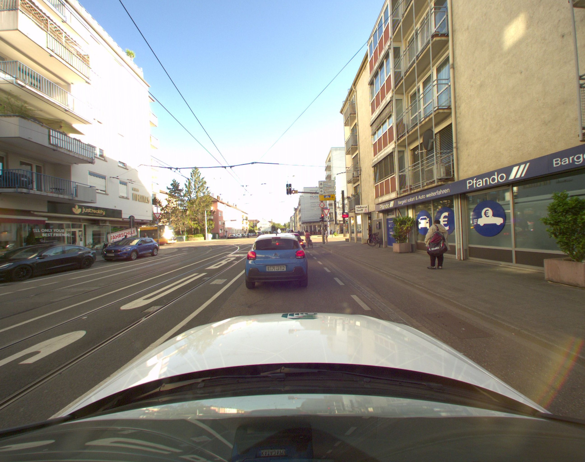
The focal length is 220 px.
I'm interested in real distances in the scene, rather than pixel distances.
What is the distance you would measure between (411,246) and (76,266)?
57.7 ft

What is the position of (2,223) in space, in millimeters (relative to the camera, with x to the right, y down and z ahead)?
(-16212, -334, 12051)

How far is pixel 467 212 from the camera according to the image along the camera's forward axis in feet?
26.3

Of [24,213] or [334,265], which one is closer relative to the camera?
[334,265]

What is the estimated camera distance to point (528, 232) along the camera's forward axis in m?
6.08

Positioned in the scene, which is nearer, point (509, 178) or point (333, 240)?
point (509, 178)

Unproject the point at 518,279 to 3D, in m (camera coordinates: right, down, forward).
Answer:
(5.21, 1.15, 5.13)

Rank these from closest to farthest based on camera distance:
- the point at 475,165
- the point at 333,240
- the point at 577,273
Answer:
the point at 577,273, the point at 475,165, the point at 333,240

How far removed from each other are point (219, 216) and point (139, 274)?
64.6 metres

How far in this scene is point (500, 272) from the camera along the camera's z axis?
589 centimetres

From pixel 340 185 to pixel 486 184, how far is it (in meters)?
57.7

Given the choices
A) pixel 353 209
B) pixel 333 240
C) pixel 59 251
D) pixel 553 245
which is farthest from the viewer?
pixel 333 240

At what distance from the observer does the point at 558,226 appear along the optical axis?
4511 mm

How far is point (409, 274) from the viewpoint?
655cm

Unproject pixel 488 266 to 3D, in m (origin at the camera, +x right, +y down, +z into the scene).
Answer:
(5.84, 1.11, 6.67)

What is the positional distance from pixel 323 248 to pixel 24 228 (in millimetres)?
19349

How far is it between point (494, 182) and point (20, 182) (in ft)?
67.4

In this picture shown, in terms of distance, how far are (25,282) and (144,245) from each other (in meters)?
7.98

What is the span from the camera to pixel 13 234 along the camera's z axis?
41.2 feet

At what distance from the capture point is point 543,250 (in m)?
5.70

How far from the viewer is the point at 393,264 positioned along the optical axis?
8.28 meters

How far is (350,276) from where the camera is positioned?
24.1ft

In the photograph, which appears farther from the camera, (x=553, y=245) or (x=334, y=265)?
(x=334, y=265)
